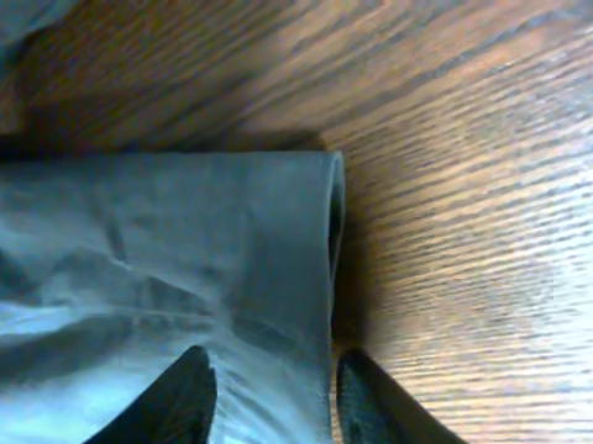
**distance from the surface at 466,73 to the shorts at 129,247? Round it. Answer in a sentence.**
The 3D distance between the surface at 466,73 and the shorts at 129,247 comes to 9 cm.

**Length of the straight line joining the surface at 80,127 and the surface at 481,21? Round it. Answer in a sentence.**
The direct distance between the surface at 80,127 and the surface at 481,21 works out to 11 cm.

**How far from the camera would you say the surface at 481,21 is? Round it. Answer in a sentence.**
In camera coordinates, the surface at 481,21 has a depth of 8 cm.

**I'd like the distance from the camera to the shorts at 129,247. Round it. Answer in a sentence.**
The picture puts the shorts at 129,247 at a depth of 11 cm.

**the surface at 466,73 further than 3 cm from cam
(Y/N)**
Y

